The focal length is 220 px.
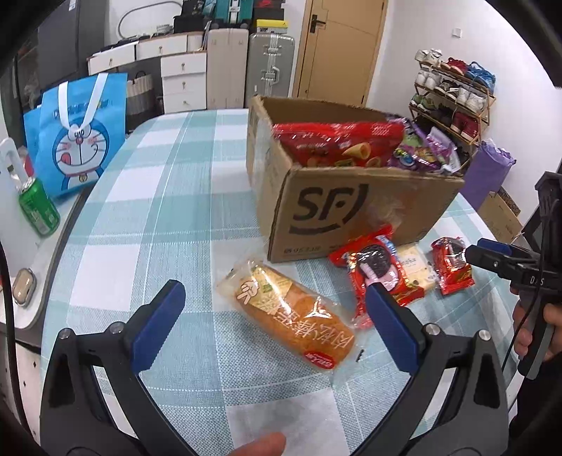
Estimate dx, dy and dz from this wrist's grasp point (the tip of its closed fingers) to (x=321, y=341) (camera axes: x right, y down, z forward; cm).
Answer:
(3.7, 6.4, 2.0)

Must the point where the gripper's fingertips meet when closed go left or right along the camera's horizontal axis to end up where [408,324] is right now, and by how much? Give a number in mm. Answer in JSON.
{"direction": "right", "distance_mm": 54}

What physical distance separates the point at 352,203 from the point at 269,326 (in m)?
0.134

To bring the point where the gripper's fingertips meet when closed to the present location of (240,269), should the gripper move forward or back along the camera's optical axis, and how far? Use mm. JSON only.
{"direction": "forward", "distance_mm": 65}

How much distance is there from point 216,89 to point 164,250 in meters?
2.181

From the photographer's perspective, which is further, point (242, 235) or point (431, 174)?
point (242, 235)

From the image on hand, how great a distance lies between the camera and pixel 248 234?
28.7 cm

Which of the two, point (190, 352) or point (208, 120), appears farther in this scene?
point (208, 120)

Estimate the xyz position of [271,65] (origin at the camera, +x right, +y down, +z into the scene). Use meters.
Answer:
(-0.038, -1.567, 1.797)

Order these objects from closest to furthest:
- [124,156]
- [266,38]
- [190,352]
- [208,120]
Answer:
[190,352] → [124,156] → [208,120] → [266,38]

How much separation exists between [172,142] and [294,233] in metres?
0.405

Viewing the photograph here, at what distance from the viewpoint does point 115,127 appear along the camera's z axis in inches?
18.38

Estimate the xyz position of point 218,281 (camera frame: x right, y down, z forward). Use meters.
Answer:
(-0.064, 0.070, 0.233)

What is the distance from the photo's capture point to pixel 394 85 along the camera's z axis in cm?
227.7

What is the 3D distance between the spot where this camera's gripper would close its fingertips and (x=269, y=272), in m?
0.065

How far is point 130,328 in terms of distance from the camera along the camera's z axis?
62mm

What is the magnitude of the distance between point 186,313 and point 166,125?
54.6cm

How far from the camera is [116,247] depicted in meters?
0.238

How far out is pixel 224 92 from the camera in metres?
1.926

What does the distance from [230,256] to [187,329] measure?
10.5cm

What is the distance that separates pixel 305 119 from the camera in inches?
12.95

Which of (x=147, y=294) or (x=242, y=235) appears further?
(x=242, y=235)

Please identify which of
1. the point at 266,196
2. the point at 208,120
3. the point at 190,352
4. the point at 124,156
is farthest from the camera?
the point at 208,120

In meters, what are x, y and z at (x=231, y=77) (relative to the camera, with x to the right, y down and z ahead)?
(-0.439, -1.435, 1.821)

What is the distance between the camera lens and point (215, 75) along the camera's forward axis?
1.761m

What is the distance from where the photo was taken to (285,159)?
16.6 cm

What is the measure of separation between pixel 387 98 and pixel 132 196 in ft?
11.116
